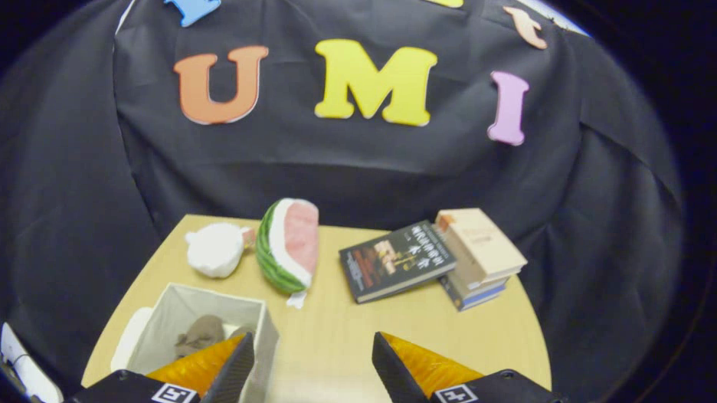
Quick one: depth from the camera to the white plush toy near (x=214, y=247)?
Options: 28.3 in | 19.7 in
19.7 in
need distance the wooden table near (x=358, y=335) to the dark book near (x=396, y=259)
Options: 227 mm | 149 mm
227 mm
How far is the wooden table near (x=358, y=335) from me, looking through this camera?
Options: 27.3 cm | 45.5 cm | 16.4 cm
45.5 cm
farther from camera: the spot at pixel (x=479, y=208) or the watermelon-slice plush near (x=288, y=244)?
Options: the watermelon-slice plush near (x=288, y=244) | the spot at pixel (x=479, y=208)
the spot at pixel (x=479, y=208)
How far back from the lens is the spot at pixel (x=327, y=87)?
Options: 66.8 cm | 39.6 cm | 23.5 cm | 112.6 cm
66.8 cm
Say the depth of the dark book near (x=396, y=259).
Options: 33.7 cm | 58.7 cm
58.7 cm
